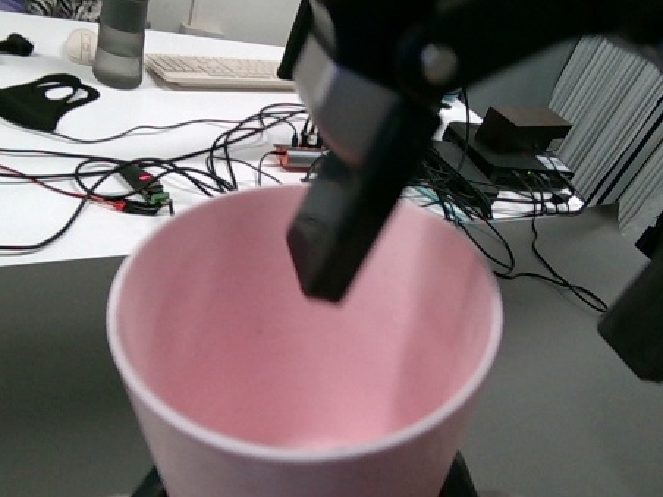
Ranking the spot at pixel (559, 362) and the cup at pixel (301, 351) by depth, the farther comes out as the spot at pixel (559, 362).
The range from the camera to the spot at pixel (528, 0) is 85 mm.
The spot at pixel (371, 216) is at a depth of 108 mm.
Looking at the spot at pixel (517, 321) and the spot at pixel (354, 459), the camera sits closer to the spot at pixel (354, 459).
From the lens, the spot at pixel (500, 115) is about 1185 mm away.
